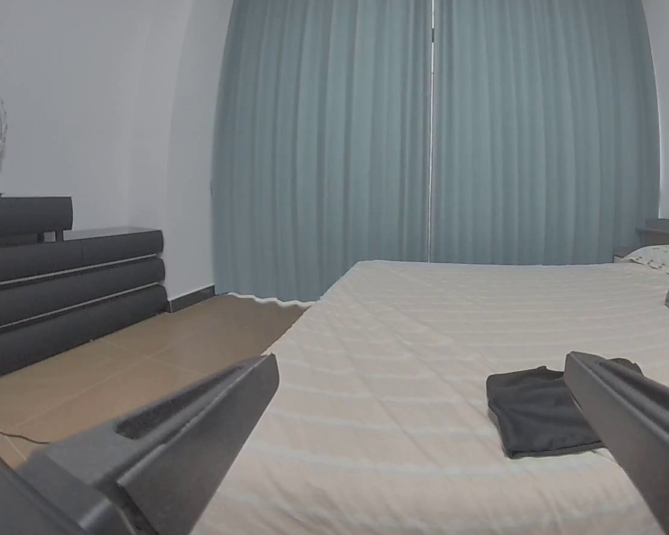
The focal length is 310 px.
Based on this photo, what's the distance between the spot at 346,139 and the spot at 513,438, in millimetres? 1976 millimetres
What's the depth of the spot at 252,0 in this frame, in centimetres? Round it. 201 centimetres
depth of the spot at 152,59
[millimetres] 1851 millimetres
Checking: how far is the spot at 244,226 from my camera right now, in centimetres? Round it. 237 centimetres
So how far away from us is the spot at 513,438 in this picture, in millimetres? 365 millimetres
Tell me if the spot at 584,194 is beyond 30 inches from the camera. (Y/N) Y
